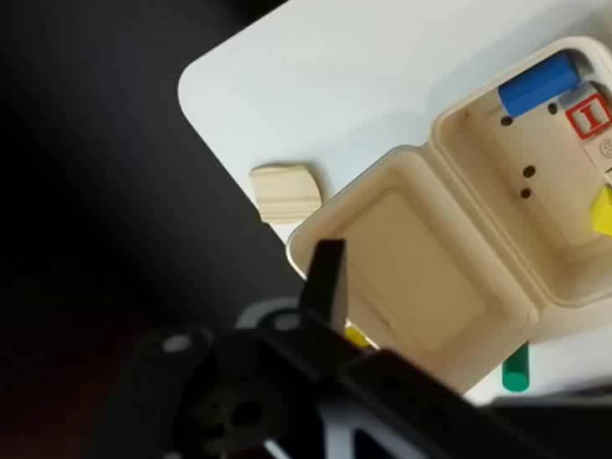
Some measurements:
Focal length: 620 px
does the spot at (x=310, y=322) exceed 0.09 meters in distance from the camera yep
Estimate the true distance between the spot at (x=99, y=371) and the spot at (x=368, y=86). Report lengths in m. roughly 0.693 meters
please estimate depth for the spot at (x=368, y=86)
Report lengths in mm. roughly 538 millimeters
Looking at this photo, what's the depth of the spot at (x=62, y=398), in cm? roughly 96.7 centimeters
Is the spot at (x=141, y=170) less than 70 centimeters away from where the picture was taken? nope
